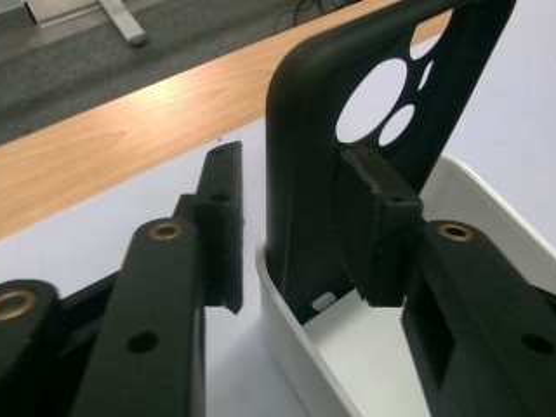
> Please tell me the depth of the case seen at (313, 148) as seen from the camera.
3.7 inches
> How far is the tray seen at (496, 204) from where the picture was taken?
5.9 inches
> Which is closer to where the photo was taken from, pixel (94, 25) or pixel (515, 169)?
Pixel (515, 169)
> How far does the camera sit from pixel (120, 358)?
2.0 inches
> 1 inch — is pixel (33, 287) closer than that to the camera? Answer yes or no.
No
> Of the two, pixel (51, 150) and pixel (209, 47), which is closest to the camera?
Pixel (51, 150)
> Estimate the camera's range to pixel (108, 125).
11.9 inches
